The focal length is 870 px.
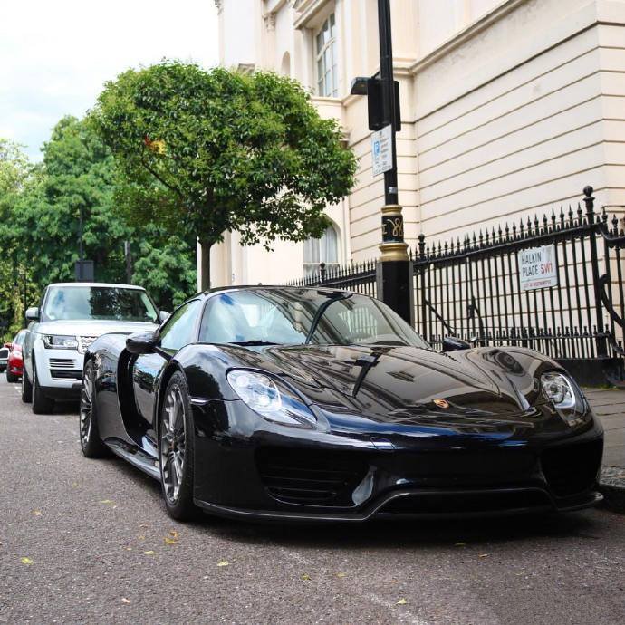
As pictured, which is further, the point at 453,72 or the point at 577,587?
the point at 453,72

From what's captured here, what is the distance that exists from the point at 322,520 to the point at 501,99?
1528cm

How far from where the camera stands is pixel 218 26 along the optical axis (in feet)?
121

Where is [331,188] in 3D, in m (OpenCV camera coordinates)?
(0.41, -2.71, 19.05)

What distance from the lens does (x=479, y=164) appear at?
1831cm

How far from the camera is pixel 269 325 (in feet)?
16.3

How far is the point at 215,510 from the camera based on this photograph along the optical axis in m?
3.93

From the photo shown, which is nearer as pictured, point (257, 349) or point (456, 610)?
point (456, 610)

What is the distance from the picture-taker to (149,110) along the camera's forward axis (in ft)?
57.7

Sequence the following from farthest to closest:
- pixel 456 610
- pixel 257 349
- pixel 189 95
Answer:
1. pixel 189 95
2. pixel 257 349
3. pixel 456 610

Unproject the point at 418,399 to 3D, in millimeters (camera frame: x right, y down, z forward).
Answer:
(479, 394, 3918)

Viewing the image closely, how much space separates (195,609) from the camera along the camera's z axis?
117 inches

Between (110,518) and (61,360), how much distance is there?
247 inches

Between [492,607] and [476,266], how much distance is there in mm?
9467

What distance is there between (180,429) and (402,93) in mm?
18294

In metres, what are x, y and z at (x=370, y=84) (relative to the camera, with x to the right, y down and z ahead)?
(0.59, -2.28, 8.73)

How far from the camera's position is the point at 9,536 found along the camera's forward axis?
162 inches

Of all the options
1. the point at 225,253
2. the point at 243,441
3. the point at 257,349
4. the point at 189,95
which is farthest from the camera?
the point at 225,253

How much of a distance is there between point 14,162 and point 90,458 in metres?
60.0

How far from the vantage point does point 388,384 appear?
4070mm

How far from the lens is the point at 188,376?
4324 millimetres

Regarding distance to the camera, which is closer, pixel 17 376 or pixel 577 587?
pixel 577 587

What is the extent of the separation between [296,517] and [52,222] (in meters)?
39.8
